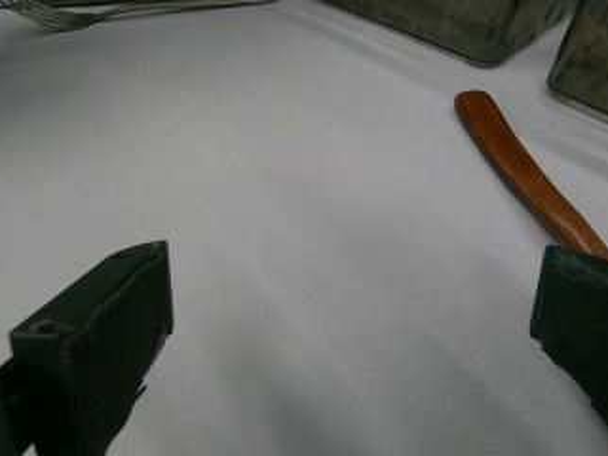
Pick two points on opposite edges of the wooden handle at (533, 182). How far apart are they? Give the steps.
Physical size ≈ 1.3 cm
Edge pixels: (515, 196), (544, 174)
Apparent size = sqrt((544 - 515)^2 + (196 - 174)^2) = 36 px
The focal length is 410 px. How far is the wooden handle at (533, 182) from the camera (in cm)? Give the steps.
Distance = focal length * physical size / apparent size = 410 * 1.3 / 36 = 14.8 cm
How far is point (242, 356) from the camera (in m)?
0.127
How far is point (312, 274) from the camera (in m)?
0.142
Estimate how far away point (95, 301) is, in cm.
6.2
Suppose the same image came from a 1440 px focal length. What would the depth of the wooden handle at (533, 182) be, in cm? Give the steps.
Distance = focal length * physical size / apparent size = 1440 * 1.3 / 36 = 52.0 cm
